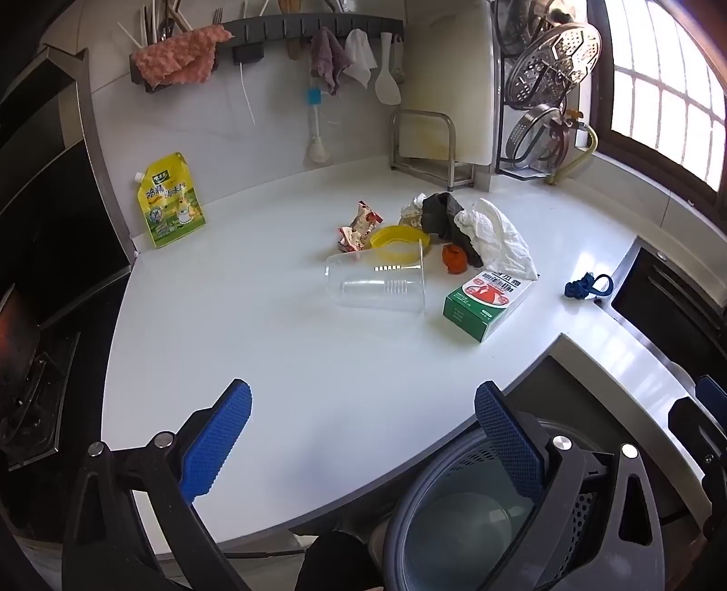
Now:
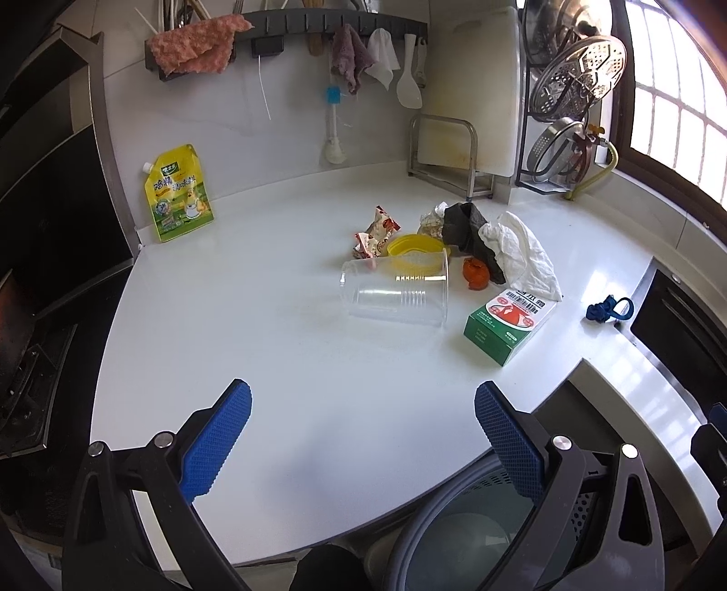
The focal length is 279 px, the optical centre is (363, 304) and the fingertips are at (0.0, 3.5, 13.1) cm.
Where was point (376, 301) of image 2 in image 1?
[361, 291]
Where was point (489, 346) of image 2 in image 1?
[467, 324]
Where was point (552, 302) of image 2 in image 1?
[527, 281]
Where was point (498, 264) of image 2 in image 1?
[474, 249]
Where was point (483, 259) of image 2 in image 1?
[461, 244]
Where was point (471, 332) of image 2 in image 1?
[449, 312]
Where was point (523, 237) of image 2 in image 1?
[497, 221]
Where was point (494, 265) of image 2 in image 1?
[471, 250]
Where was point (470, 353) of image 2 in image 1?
[450, 332]
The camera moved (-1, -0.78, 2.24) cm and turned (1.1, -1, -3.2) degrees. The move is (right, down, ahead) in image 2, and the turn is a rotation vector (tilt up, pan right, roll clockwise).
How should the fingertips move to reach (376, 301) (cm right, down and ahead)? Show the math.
Same point in image 1: (361, 291)
Lens distortion: small
Corrected for the turn = (361, 291) rotated by (-1.1, 1, 3.2) degrees = (366, 296)
Disparity in x = 366 - 376 = -10 px
Pixels from centre = 366 - 363 = 3 px
Depth = (focal length * move right - pixels from centre * move ahead) / disparity = (279 * (-1) - 3 * 2.24) / (-10) = (-279 - 6.72) / (-10) = -285.72 / (-10) = 28.6 cm
Right of the camera = (x - centre x) * depth / focal length = (376 - 363) * 28.6 / 279 = 1.3 cm
Down from the camera = (y - centre y) * depth / focal length = (301 - 304) * 28.6 / 279 = -0.3 cm
Offset = (right, down, depth) - fingertips = (1.3, -0.3, 28.6) - (0.0, 3.5, 13.1) = (1.3, -3.8, 15.5) cm
Between the fingers? no
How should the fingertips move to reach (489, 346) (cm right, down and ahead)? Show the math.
Same point in image 1: (467, 324)
Lens distortion: too large to triangulate
Depth by eye ≈ 22.6 cm
Right of the camera ≈ 11.1 cm
Down from the camera ≈ 3.7 cm
Offset = (right, down, depth) - fingertips = (11.1, 3.7, 22.6) - (0.0, 3.5, 13.1) = (11.1, 0.2, 9.5) cm
Between the fingers? no
